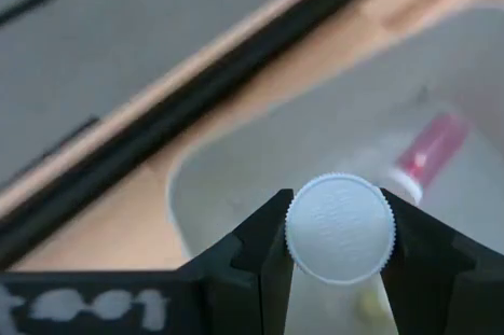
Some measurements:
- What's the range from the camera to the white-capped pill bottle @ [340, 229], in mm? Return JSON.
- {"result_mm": 81}
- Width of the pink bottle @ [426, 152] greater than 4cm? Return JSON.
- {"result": false}
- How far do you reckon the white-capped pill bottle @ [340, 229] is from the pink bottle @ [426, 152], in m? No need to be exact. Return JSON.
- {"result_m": 0.16}
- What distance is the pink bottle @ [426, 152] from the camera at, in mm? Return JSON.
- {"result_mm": 229}
